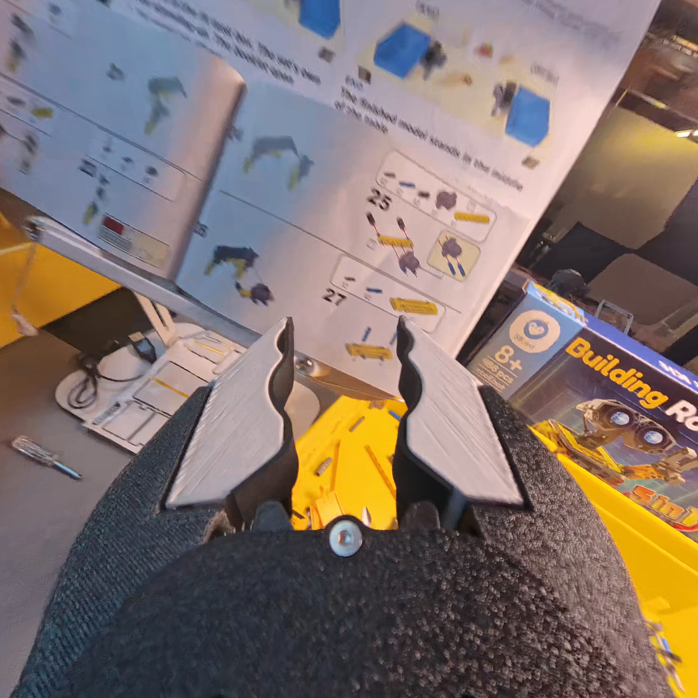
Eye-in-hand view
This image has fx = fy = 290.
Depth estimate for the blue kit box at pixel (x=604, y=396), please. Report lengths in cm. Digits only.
29.4
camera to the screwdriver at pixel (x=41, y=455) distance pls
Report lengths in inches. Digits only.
9.1
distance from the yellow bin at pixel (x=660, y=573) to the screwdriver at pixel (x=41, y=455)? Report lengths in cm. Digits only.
59.9
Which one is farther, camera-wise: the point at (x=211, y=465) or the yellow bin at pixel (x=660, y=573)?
yellow bin at pixel (x=660, y=573)
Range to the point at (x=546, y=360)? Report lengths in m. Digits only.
0.311
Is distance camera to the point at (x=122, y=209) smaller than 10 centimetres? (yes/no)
no
